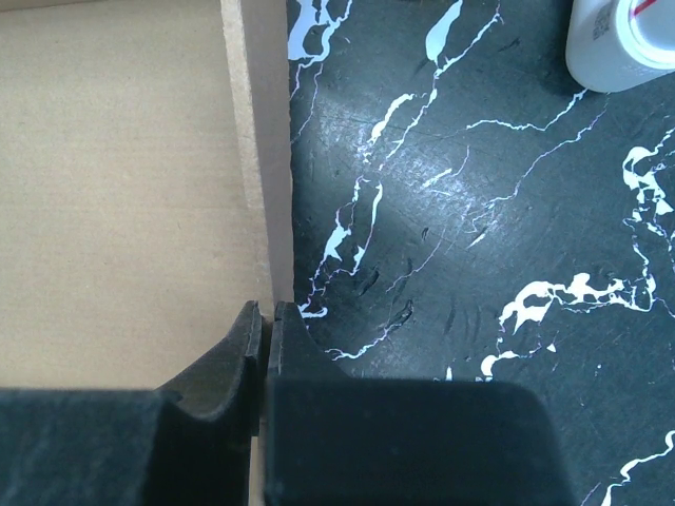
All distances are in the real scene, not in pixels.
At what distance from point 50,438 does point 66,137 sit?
18.6 cm

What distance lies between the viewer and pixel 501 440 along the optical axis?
0.03 meters

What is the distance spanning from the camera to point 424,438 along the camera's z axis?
0.03 metres

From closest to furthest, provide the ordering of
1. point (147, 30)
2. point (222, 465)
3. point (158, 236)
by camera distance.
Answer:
point (222, 465) → point (147, 30) → point (158, 236)

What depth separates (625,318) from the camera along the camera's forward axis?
0.21 meters

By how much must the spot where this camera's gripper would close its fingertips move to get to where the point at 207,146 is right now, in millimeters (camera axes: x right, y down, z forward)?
(-29, -60, 25)

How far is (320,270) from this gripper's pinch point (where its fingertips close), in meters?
0.07

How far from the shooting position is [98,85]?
172 mm

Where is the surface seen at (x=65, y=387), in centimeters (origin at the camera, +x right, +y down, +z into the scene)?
(-13.3, 6.6, 21.1)

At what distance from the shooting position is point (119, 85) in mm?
171

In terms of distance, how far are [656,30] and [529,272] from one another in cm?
10.1

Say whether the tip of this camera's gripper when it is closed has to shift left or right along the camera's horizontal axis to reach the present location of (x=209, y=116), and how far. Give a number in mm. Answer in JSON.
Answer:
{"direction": "left", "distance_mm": 27}

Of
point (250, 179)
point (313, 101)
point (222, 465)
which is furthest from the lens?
point (313, 101)

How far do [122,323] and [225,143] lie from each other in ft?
0.31

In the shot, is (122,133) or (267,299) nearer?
(267,299)

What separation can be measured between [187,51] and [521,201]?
0.15 metres

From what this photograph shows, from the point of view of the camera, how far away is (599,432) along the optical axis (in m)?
0.22

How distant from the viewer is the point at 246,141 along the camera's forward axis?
114mm

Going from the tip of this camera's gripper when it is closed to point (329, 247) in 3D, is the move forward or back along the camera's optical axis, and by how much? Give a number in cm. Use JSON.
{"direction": "forward", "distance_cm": 6.7}

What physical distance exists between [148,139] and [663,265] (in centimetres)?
22.4

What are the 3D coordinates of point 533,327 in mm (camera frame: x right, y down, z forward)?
(88, 34, 216)

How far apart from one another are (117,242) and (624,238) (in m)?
0.22

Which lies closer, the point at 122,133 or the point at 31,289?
the point at 122,133

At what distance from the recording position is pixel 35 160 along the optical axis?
0.600 ft

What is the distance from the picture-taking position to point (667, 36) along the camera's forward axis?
0.477 feet

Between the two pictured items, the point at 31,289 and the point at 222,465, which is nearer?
the point at 222,465

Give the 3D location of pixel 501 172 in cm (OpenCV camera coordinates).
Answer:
(7.1, -3.5, 20.7)
